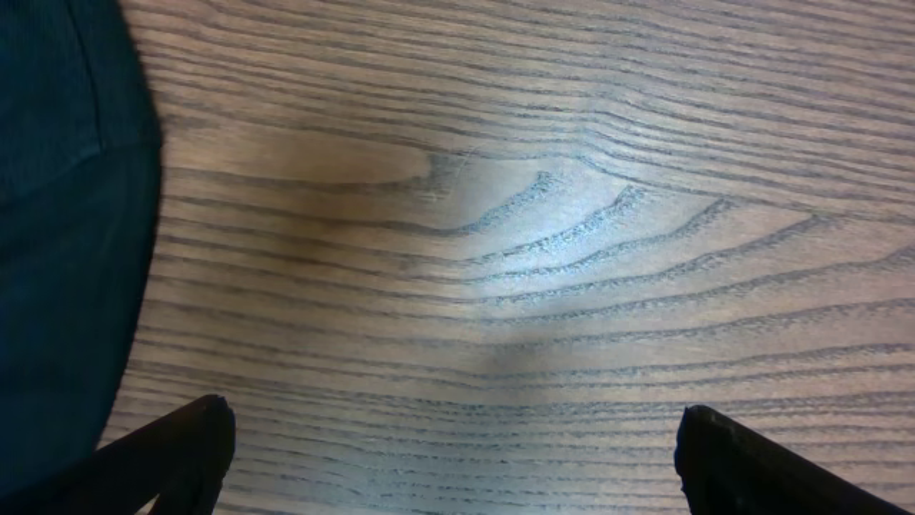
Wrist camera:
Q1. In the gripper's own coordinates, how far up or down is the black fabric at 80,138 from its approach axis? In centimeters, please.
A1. 4.4 cm up

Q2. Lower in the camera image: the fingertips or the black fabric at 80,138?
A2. the fingertips

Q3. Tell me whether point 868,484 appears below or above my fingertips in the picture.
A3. below

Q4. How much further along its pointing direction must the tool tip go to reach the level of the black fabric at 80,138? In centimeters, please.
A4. about 7.1 cm

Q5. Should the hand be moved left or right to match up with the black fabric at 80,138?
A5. left

